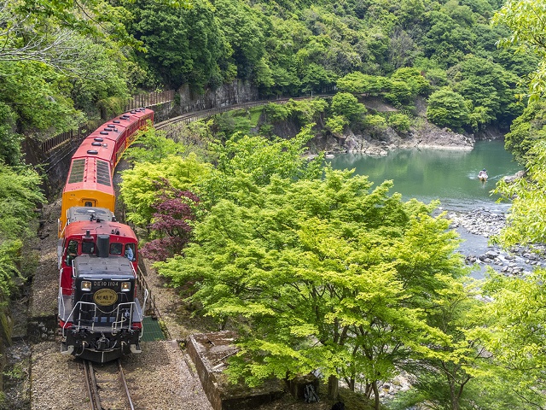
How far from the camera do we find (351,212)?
1683 cm

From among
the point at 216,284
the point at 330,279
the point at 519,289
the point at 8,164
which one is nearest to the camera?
the point at 519,289

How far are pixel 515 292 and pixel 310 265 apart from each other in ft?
15.4

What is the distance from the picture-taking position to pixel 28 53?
11.6 metres

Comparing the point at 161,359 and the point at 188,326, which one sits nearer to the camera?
the point at 161,359

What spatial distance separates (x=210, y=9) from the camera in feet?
224

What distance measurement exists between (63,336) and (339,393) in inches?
343

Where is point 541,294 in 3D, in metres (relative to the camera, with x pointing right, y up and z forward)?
(5.01, -1.66, 10.00)

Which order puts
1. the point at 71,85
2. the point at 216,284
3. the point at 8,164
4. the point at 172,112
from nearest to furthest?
the point at 216,284, the point at 8,164, the point at 71,85, the point at 172,112

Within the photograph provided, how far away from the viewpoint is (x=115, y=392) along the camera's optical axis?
14734 millimetres

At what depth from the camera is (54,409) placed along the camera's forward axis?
541 inches

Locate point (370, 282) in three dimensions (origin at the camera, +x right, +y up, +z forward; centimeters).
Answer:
(225, -178, 1234)

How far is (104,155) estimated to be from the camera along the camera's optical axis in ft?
91.7

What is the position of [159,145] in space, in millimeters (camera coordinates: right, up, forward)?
(-7641, 3978, 35938)

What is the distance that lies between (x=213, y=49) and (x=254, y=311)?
202 ft

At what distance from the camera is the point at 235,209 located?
18.5m

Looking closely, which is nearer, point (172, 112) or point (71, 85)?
point (71, 85)

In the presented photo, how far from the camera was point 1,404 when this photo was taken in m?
14.1

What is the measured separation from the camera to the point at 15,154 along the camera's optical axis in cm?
2522

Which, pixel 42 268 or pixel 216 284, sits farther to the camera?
pixel 42 268

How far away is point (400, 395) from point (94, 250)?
41.0 ft

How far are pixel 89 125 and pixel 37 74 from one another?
18.6 metres

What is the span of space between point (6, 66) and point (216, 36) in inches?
1987
